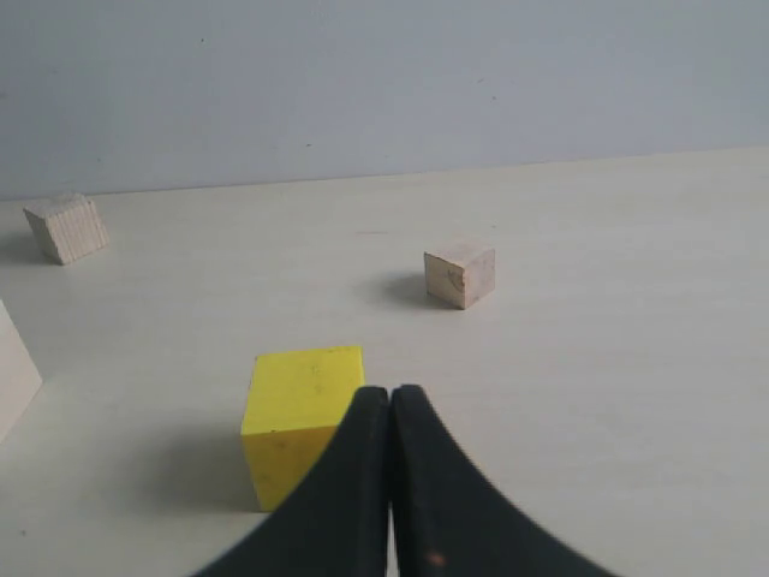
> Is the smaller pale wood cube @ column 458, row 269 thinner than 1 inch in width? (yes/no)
No
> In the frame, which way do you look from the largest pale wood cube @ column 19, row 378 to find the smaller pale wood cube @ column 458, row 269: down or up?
Up
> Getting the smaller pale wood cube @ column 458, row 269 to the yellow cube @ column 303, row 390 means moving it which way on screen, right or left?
Left
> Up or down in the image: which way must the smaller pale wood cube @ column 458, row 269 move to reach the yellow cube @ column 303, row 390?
Down
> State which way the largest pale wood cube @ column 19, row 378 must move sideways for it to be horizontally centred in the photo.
Right
